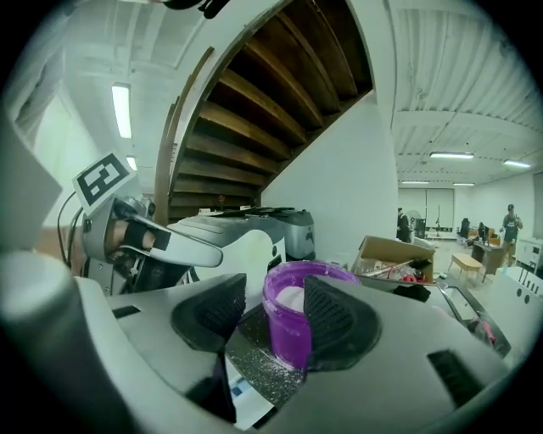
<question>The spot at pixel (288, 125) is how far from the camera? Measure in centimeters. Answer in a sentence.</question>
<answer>Relative to the camera, the spot at pixel (288, 125) sits at a depth of 111.2 centimeters.</answer>
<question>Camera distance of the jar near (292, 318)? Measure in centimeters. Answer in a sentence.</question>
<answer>The jar near (292, 318) appears at a camera distance of 13.4 centimeters.</answer>
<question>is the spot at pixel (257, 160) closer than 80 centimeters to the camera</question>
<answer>No</answer>
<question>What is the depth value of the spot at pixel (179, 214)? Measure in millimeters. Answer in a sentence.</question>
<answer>The spot at pixel (179, 214) sits 1440 millimeters from the camera.</answer>
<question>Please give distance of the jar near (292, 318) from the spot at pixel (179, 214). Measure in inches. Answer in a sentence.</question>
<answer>A string stretched from the jar near (292, 318) to the spot at pixel (179, 214) would measure 70.4 inches.</answer>
